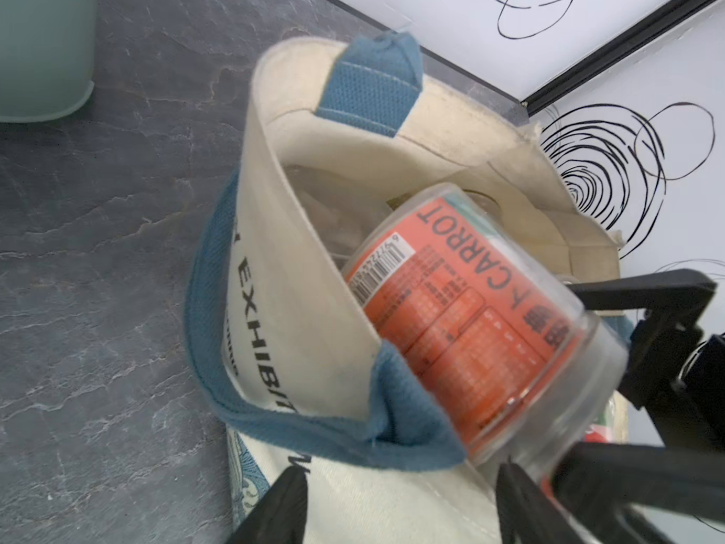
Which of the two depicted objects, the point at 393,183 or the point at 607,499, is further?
the point at 393,183

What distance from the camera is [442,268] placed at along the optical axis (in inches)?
4.65

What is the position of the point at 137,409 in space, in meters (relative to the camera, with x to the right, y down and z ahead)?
(-0.139, 0.081, 0.236)

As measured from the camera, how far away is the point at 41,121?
246mm

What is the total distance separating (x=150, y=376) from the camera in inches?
9.61

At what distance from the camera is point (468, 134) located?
0.164 m

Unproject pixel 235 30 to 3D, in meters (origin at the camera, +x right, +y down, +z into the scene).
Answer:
(-0.115, -0.209, 0.345)

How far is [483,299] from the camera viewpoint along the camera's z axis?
0.112 metres

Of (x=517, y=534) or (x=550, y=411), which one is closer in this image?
(x=517, y=534)

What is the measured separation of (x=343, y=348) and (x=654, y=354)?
15.6 cm

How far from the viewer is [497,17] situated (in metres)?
0.538

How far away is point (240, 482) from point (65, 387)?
0.113m

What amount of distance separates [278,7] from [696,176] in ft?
2.224

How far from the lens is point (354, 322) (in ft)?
0.320

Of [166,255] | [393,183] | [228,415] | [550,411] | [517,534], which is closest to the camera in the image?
[517,534]

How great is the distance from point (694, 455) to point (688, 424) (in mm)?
90

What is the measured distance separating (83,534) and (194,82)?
300 mm

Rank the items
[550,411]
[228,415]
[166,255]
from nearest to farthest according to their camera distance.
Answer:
[550,411]
[228,415]
[166,255]

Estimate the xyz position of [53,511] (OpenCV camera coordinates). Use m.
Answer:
(-0.164, 0.120, 0.205)

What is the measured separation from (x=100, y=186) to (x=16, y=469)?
15.9 centimetres

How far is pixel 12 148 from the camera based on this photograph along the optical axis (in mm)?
235

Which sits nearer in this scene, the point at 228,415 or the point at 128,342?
the point at 228,415

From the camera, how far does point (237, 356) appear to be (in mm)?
159
